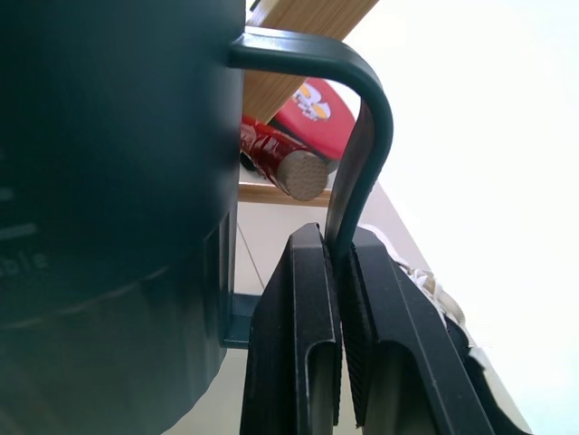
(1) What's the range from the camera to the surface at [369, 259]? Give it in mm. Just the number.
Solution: 72
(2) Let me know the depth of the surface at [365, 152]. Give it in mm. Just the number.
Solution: 67
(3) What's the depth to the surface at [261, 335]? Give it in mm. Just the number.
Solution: 62
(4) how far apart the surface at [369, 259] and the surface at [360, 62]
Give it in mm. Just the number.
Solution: 37
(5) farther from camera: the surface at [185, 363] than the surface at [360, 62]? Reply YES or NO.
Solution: YES
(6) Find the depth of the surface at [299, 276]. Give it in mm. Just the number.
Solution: 68
